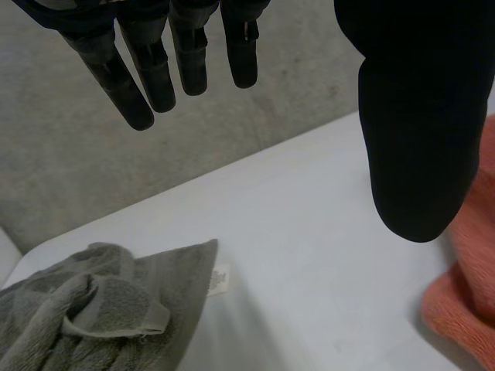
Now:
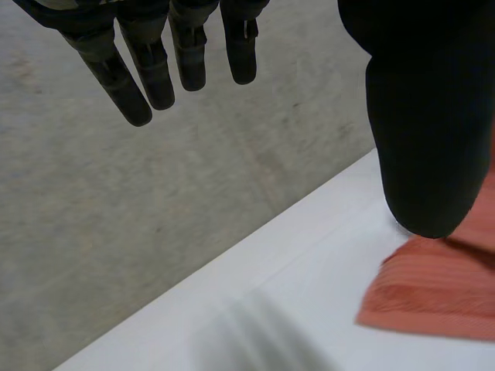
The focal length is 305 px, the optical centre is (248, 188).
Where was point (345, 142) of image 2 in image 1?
[331, 101]
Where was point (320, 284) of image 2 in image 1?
[274, 198]
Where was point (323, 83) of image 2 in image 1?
[325, 45]
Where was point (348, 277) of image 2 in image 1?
[293, 196]
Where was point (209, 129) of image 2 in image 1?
[219, 67]
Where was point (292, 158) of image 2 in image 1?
[284, 105]
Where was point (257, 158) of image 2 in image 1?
[254, 99]
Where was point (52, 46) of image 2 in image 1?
out of view
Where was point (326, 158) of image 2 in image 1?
[312, 112]
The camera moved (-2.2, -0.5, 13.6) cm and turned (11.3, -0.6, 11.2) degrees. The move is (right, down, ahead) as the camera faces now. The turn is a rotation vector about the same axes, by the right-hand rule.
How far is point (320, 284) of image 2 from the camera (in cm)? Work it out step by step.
Same point in image 1: (274, 198)
Lens distortion: small
Without the rotation = (274, 198) rotated by (-11.3, 0.6, -11.2) degrees = (285, 253)
Shift in x = 285 - 320 = -35 px
Pixels from centre = 285 - 248 = 37 px
Depth = (focal length · move right - pixels from centre · move ahead) / shift = (305 · (-2.2) - 37 · 13.6) / (-35) = (-671 - 503.2) / (-35) = -1174.2 / (-35) = 33.5 cm
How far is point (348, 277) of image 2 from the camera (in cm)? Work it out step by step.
Same point in image 1: (293, 196)
Lens distortion: small
Without the rotation = (293, 196) rotated by (-11.3, 0.6, -11.2) degrees = (304, 247)
Shift in x = 304 - 348 = -44 px
Pixels from centre = 304 - 248 = 56 px
Depth = (focal length · move right - pixels from centre · move ahead) / shift = (305 · (-2.2) - 56 · 13.6) / (-44) = (-671 - 761.6) / (-44) = -1432.6 / (-44) = 32.6 cm
